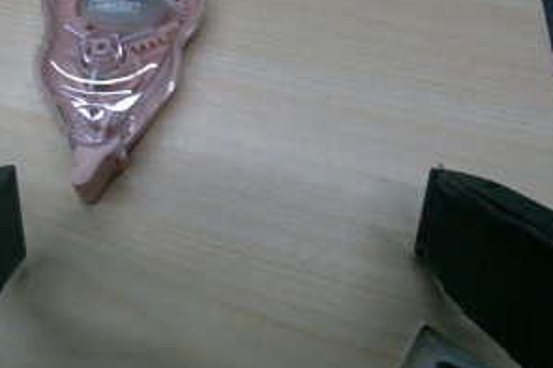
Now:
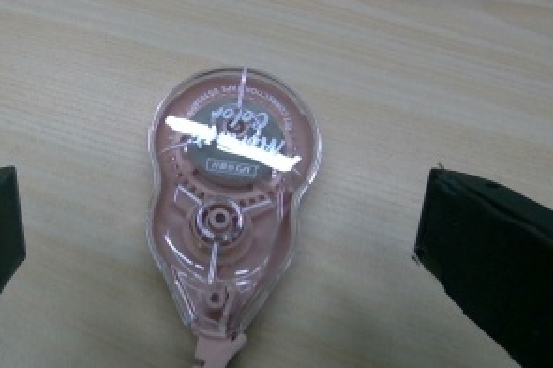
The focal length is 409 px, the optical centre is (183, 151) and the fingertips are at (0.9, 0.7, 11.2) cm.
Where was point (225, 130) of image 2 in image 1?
out of view
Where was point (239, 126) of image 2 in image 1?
out of view
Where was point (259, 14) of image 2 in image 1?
out of view
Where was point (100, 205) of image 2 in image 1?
out of view
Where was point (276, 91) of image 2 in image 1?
out of view
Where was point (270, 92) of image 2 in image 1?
out of view
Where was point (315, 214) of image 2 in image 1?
[204, 58]
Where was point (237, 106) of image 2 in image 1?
out of view
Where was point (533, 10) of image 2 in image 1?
out of view
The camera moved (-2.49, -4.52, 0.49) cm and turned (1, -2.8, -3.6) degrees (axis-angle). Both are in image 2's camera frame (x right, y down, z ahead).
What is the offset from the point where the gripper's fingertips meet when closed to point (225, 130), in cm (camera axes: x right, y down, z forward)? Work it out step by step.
Match in image 1: out of view, so can't triangulate
Depth ≈ 11.9 cm
Right of the camera = (x - centre x) * depth / focal length = (225 - 183) * 11.9 / 409 = 1.2 cm
Down from the camera = (y - centre y) * depth / focal length = (130 - 151) * 11.9 / 409 = -0.6 cm
Offset = (right, down, depth) - fingertips = (1.2, -0.6, 11.9) - (0.9, 0.7, 11.2) = (0.3, -1.3, 0.7) cm
Is that point where the fingertips would close? maybe
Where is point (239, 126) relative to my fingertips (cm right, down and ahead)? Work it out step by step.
Match in image 1: out of view, so can't triangulate
Depth ≈ 12.0 cm
Right of the camera = (x - centre x) * depth / focal length = (239 - 183) * 12.0 / 409 = 1.6 cm
Down from the camera = (y - centre y) * depth / focal length = (126 - 151) * 12.0 / 409 = -0.7 cm
Offset = (right, down, depth) - fingertips = (1.6, -0.7, 12.0) - (0.9, 0.7, 11.2) = (0.7, -1.4, 0.8) cm
Is that point where the fingertips would close? maybe
